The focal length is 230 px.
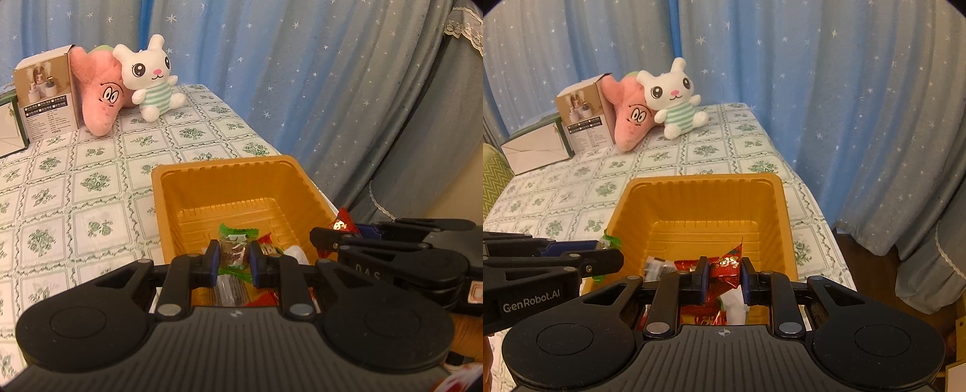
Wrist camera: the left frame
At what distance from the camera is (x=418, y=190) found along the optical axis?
2.779ft

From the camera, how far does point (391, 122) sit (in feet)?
3.005

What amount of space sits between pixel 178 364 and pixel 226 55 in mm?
805

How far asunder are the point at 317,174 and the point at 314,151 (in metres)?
0.146

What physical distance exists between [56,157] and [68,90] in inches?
5.66

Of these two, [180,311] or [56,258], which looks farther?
[56,258]

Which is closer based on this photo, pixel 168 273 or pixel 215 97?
pixel 168 273

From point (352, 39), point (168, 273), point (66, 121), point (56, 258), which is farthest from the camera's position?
point (352, 39)

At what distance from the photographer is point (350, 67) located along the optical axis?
0.779 m

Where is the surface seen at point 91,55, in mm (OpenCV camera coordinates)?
(-311, -292, 346)

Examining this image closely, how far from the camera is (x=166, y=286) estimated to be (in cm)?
7.2

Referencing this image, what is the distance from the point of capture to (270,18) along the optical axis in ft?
1.915

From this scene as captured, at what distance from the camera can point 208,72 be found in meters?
0.692

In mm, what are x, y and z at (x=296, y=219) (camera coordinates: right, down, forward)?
(91, 43, 327)

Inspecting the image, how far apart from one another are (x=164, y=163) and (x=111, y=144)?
0.129 m

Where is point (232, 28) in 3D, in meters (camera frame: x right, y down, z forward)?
(-0.009, -0.533, 0.599)

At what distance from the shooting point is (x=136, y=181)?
1.109 feet

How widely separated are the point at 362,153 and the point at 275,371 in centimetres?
121.9

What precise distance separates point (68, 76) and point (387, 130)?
1294 mm

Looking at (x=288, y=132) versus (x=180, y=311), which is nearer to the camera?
(x=180, y=311)

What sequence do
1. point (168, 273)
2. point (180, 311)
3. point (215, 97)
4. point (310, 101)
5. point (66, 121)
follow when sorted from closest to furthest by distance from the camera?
point (180, 311)
point (168, 273)
point (66, 121)
point (215, 97)
point (310, 101)

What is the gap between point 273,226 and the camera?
0.333 metres

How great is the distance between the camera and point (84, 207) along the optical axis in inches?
11.18
